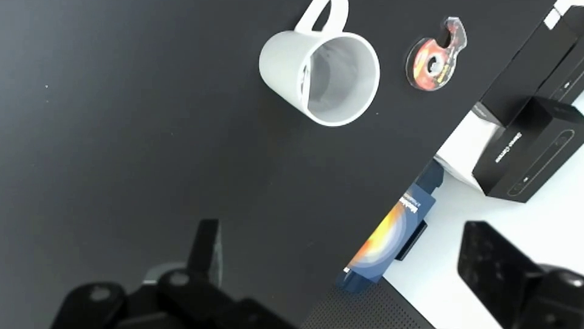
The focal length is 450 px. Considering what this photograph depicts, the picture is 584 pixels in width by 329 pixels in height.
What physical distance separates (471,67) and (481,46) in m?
0.030

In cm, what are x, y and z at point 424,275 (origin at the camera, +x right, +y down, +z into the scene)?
(30.2, 25.4, 103.6)

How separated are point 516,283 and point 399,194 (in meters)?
0.547

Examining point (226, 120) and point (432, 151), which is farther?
point (432, 151)

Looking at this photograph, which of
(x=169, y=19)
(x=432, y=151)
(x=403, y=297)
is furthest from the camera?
(x=403, y=297)

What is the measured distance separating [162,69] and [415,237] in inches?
31.61

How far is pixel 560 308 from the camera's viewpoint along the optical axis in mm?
99

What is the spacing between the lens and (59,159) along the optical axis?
0.463 meters

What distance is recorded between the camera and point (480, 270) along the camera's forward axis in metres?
0.150

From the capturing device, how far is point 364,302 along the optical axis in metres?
1.069

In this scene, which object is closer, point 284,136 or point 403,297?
point 284,136

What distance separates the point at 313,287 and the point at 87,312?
1.961ft

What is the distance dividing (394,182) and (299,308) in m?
0.236

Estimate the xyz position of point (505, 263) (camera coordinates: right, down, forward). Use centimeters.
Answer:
(6.3, 2.9, 13.5)

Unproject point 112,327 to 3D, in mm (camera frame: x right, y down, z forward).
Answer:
(-39, 36, 94)

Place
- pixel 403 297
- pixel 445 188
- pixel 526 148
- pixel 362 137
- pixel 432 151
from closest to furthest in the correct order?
pixel 362 137 < pixel 432 151 < pixel 526 148 < pixel 403 297 < pixel 445 188

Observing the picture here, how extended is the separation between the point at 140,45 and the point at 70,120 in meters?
0.107

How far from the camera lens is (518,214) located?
3.194 ft

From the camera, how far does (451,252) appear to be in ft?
3.350

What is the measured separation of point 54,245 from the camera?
49.2cm

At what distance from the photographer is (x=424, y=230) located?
1.091 meters

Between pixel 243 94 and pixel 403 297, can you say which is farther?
pixel 403 297

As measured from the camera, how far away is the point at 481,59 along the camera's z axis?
63.9 cm
